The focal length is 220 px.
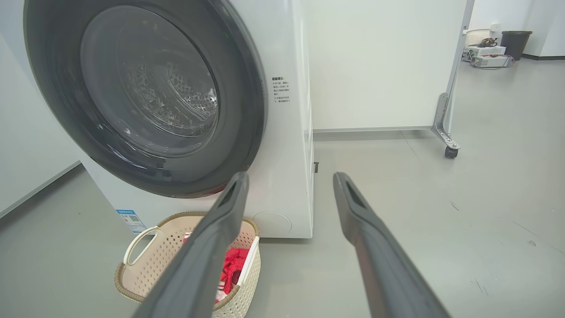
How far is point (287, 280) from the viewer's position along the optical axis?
521 mm

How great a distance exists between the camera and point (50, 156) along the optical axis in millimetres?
910

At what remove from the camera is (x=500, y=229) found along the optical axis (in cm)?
56.3

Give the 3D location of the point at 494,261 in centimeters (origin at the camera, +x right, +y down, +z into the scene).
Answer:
(51.4, 24.8, 49.3)

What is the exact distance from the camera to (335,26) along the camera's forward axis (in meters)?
0.798

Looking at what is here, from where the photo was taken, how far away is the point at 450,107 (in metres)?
0.911

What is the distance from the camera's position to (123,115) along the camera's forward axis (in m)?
0.479

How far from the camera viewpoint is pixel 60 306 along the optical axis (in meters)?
0.515

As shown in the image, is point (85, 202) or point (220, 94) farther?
point (85, 202)

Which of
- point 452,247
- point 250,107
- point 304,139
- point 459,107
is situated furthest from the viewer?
point 459,107

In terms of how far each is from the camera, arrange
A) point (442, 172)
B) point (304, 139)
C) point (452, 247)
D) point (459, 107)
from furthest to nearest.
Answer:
point (459, 107) → point (442, 172) → point (452, 247) → point (304, 139)

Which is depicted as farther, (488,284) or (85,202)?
(85,202)

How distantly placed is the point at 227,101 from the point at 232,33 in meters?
0.106

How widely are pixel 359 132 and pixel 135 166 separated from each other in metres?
0.993

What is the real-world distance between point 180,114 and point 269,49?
242 millimetres

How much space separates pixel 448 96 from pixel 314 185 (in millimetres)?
676

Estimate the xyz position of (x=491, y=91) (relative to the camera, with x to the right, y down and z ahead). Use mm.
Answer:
(1448, -458, 1429)

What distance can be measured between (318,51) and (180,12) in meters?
0.659

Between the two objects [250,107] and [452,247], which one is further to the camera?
[452,247]

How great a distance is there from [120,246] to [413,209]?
92.1cm

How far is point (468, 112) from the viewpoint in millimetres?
1189

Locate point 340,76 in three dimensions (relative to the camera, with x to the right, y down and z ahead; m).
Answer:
(0.252, -0.340, 0.904)

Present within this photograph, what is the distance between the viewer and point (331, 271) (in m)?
0.526
